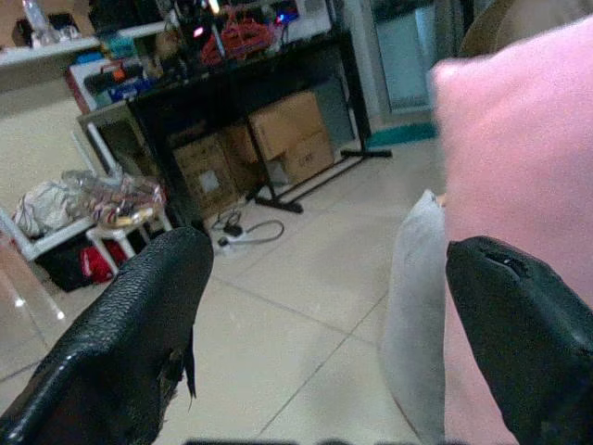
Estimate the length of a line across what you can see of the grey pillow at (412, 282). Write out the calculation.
Actual span ~ 39.2 cm
Opposite edges: (411, 424), (414, 206)
Span in the image = sqrt((414 - 411)**2 + (424 - 206)**2) = 218 px
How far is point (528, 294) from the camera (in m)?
0.072
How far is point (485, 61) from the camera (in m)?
0.281
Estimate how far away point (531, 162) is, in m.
0.228
